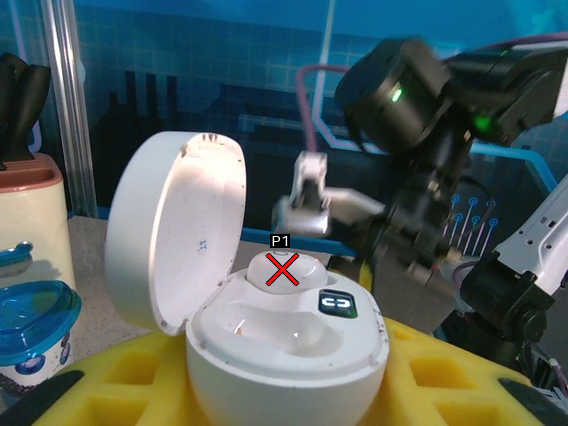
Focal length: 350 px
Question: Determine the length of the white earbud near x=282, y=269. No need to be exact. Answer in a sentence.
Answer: I make the white earbud near x=282, y=269 about 2 cm.

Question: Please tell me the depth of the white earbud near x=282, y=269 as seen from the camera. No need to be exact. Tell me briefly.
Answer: Looks like 8 cm.

